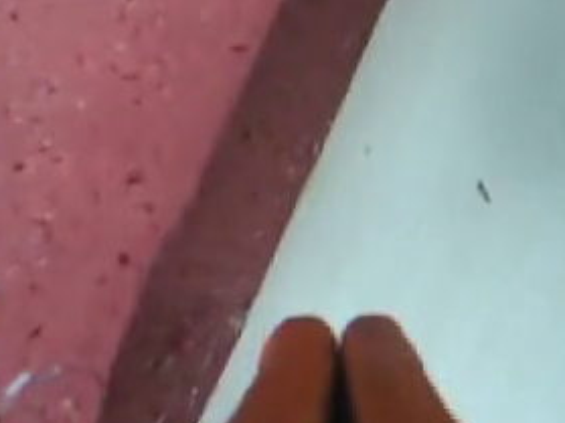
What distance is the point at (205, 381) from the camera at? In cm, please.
17.1 centimetres.
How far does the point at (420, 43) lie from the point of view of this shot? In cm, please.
17.9 centimetres.
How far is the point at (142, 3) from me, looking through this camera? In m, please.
0.141 metres.
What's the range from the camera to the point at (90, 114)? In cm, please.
13.9 centimetres.
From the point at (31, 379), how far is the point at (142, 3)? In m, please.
0.053 metres.
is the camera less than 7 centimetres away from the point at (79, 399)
No.
